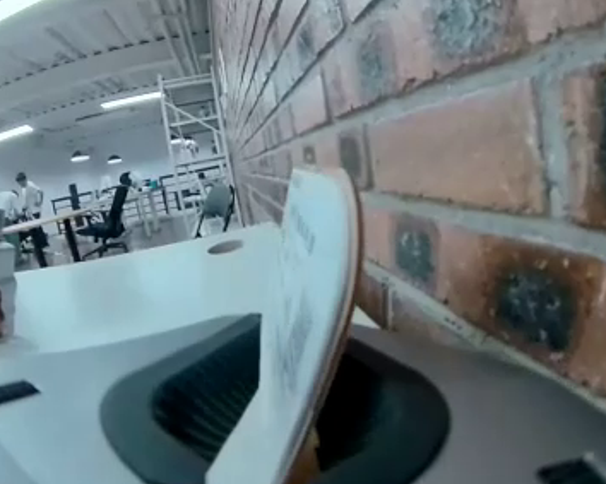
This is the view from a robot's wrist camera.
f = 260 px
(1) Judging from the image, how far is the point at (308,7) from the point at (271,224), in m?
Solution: 0.351 metres.
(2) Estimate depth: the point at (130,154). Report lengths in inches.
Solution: 156.2 inches.
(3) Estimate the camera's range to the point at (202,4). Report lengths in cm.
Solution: 205.5 centimetres.
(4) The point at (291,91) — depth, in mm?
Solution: 293 millimetres.
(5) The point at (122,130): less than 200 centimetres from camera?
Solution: No.
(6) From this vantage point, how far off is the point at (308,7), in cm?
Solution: 17.9 centimetres.
